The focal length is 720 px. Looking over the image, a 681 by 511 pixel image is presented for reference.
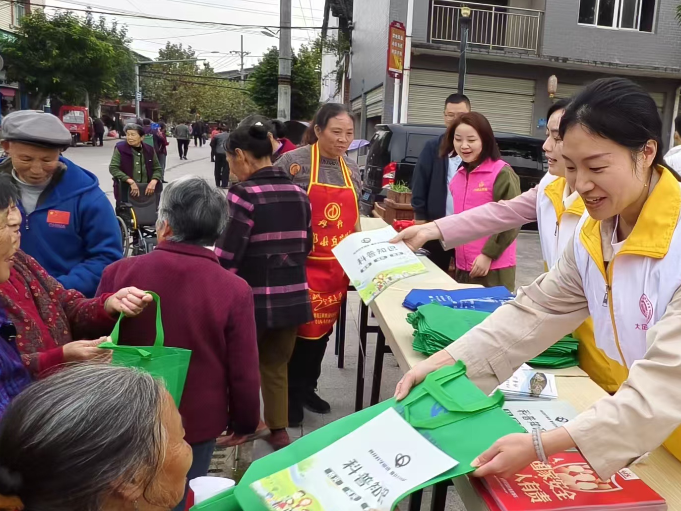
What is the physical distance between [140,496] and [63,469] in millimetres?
136

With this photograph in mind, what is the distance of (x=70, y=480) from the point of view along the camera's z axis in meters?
1.21

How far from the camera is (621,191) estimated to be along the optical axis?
5.40 feet

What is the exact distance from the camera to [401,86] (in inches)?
631

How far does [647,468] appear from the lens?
1638 millimetres

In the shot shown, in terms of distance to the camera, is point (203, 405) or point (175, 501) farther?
point (203, 405)

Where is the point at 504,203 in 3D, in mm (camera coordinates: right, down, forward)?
(785, -248, 3355)

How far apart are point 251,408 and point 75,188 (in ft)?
4.08

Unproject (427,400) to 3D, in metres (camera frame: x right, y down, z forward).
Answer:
(0.21, 0.34, 1.68)

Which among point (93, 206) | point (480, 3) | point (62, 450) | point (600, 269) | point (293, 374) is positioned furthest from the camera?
point (480, 3)

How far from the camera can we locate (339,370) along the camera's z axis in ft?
17.1

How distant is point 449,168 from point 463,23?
27.6 feet

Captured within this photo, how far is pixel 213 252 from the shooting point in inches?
111

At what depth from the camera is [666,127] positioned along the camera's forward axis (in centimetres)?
1620

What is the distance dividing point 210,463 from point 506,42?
14.9m

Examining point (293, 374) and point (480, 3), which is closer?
point (293, 374)

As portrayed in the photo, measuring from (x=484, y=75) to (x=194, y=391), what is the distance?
14846 mm

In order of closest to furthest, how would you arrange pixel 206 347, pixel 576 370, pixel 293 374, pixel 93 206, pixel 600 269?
pixel 600 269
pixel 576 370
pixel 206 347
pixel 93 206
pixel 293 374

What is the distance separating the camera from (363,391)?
4506mm

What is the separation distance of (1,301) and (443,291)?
5.17 feet

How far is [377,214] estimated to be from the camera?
7.07 metres

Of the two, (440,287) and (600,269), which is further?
(440,287)

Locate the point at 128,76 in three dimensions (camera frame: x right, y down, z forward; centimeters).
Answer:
(-1594, -1378, 5892)
